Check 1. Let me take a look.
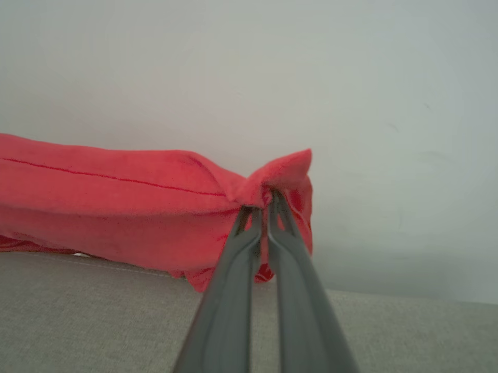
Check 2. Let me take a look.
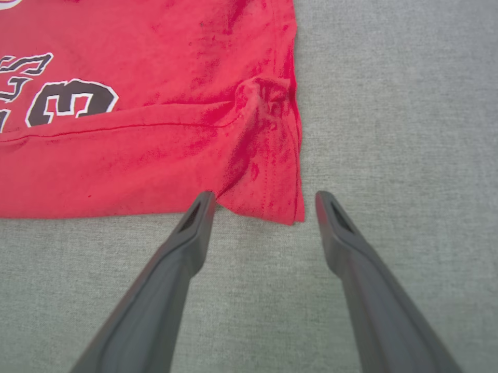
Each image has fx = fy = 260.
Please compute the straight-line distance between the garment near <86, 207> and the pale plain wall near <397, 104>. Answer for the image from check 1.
Approximately 26.4 cm.

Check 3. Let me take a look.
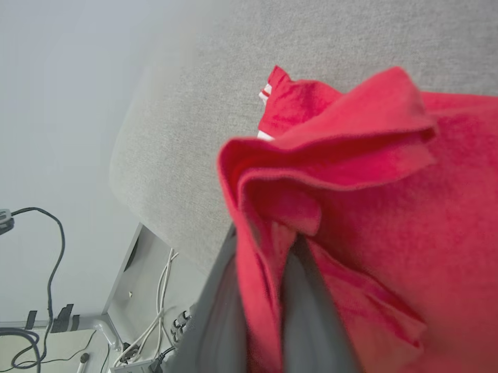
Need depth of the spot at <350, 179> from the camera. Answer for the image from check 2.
It's 15.3 cm away.

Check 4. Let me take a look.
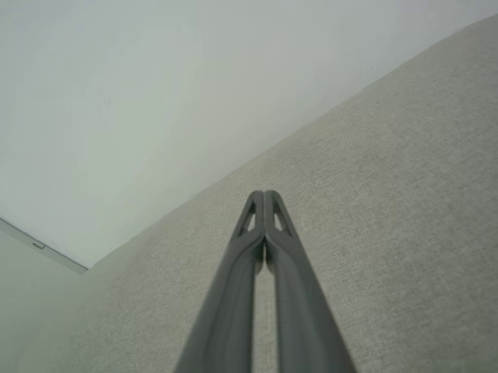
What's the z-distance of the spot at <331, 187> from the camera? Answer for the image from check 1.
Looks like 29.8 cm.

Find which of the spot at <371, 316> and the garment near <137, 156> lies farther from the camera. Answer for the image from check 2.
Farther: the garment near <137, 156>

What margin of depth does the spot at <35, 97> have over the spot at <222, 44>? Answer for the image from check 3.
It's 23.9 cm deeper.

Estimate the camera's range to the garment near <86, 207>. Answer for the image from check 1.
Somewhere near 15.3 cm.

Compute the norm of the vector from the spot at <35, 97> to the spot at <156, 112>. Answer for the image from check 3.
Close to 36.0 cm.

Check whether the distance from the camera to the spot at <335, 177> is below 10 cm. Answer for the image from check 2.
no

